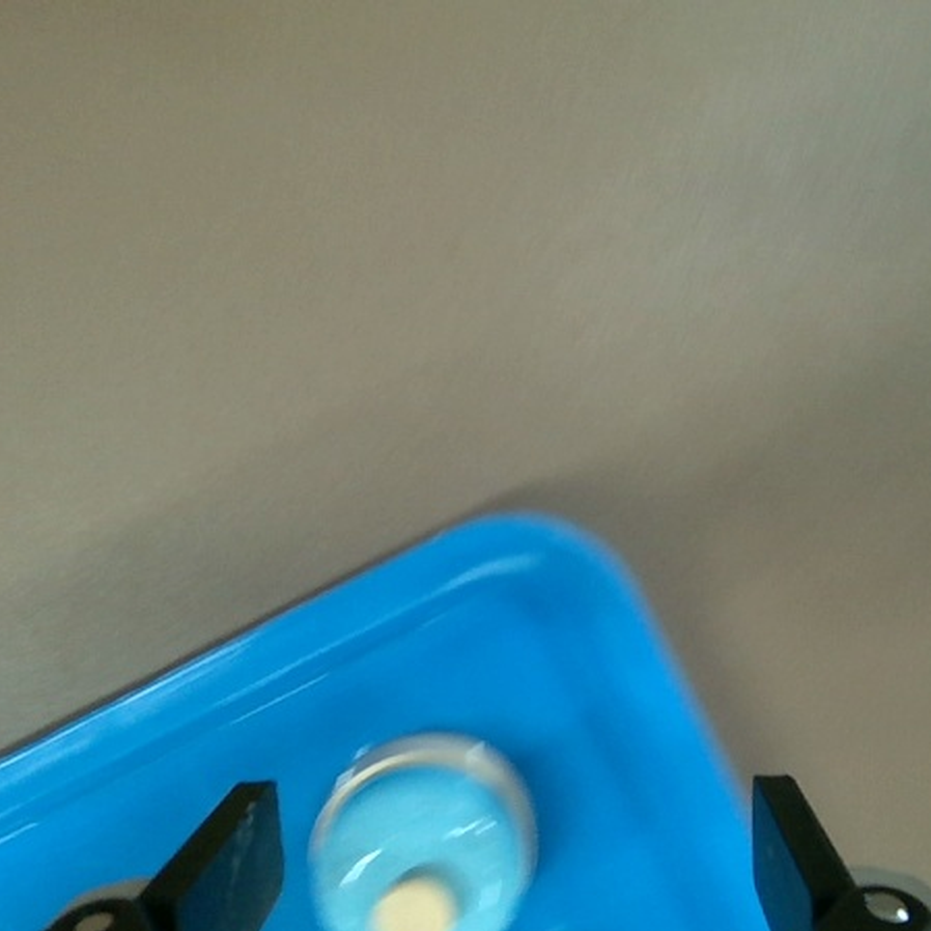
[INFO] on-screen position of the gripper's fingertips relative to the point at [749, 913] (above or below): above
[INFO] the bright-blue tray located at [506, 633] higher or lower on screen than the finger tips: higher
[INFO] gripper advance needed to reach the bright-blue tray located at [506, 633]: 8.2 centimeters
